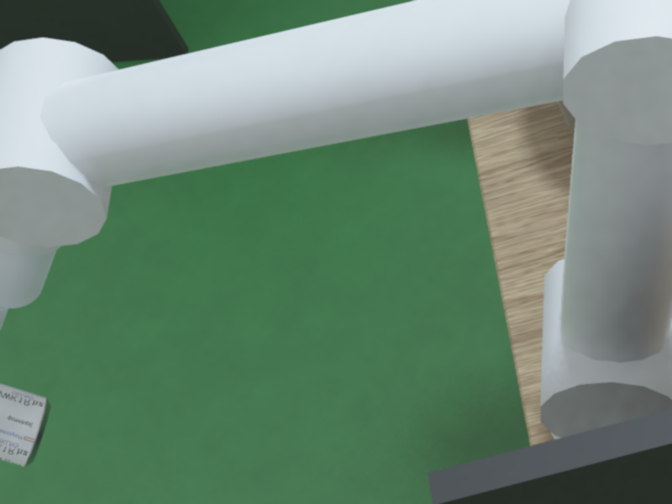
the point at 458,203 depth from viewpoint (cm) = 267
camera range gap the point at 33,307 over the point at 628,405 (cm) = 144
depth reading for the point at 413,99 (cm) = 116
